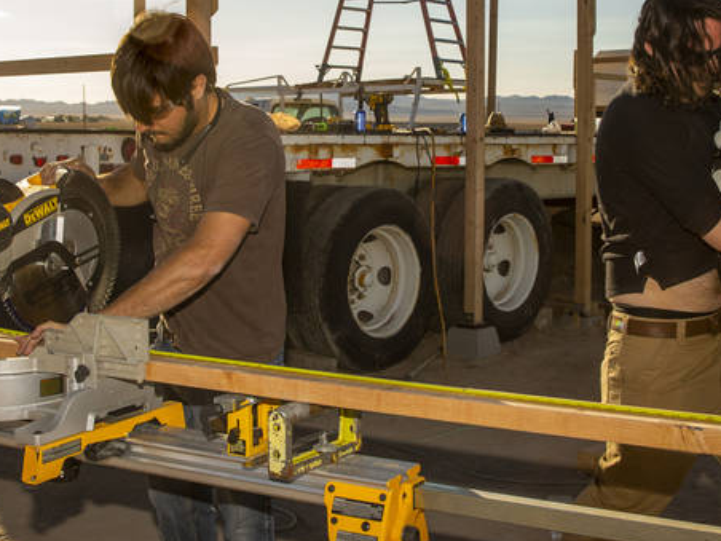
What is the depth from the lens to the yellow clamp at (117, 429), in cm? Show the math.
Edges: (21, 471), (184, 417)
Real size parallel to the image plane ~ 33.9 cm
Size in the image = sqrt((184 - 21)**2 + (471 - 417)**2) = 172 px
Focal length ~ 1000 px
Distance = focal length * real size / size in the image = 1000 * 33.9 / 172 = 197.1 cm
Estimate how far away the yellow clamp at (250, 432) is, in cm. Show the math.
Edges: (249, 398), (249, 466)
Real size parallel to the image plane ~ 12.8 cm
Size in the image = 466 - 398 = 68 px
Distance = focal length * real size / size in the image = 1000 * 12.8 / 68 = 188.2 cm
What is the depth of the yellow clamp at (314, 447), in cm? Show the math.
Edges: (267, 442), (361, 442)
Real size parallel to the image plane ~ 17.6 cm
Size in the image = 361 - 267 = 94 px
Distance = focal length * real size / size in the image = 1000 * 17.6 / 94 = 187.2 cm
